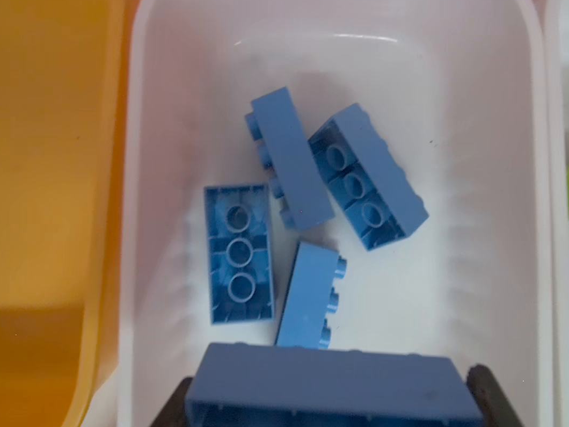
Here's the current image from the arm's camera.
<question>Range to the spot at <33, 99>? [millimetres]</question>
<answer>204</answer>
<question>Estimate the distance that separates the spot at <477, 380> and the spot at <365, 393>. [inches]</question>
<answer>1.0</answer>
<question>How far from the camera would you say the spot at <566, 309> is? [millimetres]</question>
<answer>138</answer>
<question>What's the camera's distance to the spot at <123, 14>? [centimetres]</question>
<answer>13.8</answer>
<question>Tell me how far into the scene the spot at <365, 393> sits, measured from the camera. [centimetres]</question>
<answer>8.0</answer>
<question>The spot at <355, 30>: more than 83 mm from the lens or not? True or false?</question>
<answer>true</answer>
